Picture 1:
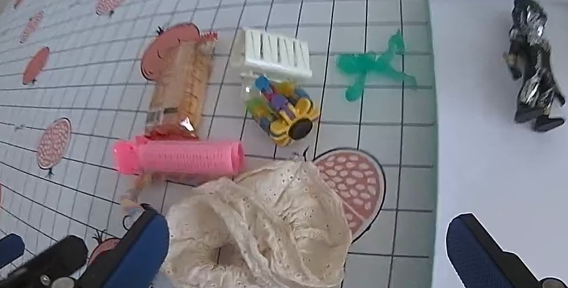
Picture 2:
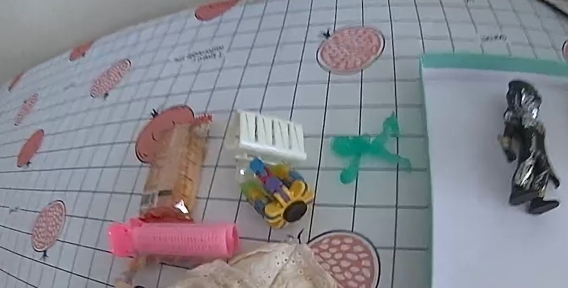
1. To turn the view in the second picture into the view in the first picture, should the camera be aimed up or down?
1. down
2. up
1
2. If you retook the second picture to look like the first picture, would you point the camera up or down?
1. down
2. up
1
